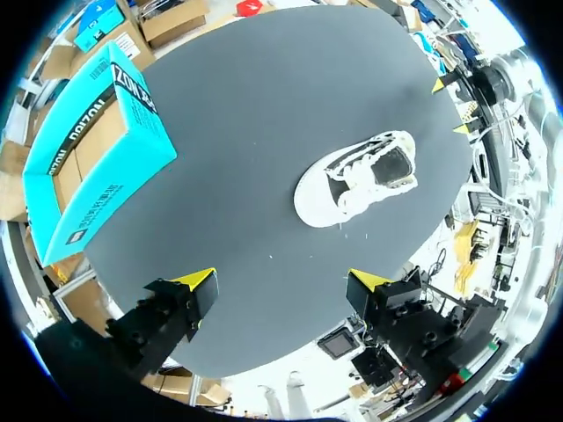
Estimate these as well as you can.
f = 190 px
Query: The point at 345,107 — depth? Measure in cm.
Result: The point at 345,107 lies at roughly 30.2 cm from the camera.
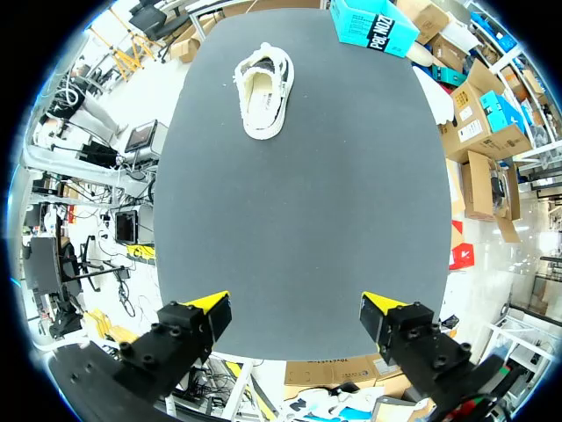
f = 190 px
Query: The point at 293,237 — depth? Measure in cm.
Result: The point at 293,237 lies at roughly 32.8 cm from the camera.
